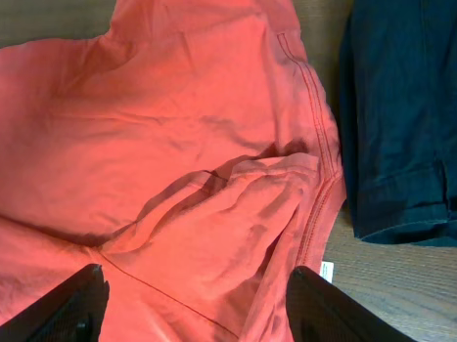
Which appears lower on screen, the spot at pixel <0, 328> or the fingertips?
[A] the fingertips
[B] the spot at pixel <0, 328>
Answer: [B]
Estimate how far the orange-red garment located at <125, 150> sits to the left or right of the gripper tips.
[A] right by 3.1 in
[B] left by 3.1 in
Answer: [B]
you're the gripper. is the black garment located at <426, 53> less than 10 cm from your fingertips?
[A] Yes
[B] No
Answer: [B]
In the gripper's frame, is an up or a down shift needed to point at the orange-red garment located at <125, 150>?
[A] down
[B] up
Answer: [A]
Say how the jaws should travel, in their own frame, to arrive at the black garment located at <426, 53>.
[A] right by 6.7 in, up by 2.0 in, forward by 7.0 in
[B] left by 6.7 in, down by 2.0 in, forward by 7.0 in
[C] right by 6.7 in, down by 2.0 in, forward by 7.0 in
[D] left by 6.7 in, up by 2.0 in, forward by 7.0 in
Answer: [A]
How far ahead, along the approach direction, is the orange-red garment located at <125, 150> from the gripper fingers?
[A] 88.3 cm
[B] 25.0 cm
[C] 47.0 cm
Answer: [B]
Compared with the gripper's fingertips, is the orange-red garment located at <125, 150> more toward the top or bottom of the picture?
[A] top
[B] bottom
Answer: [A]
